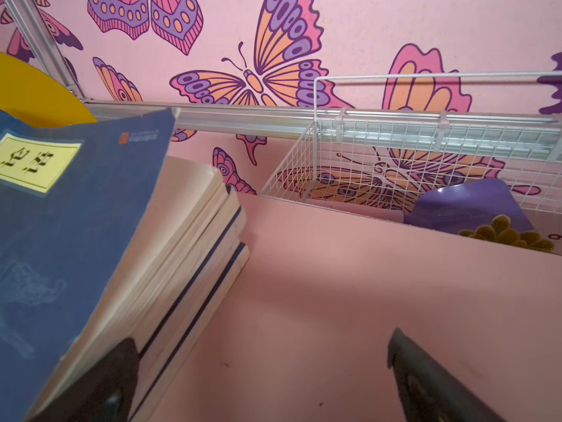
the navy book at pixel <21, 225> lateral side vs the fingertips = left
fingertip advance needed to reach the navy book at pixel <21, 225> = 5.0cm
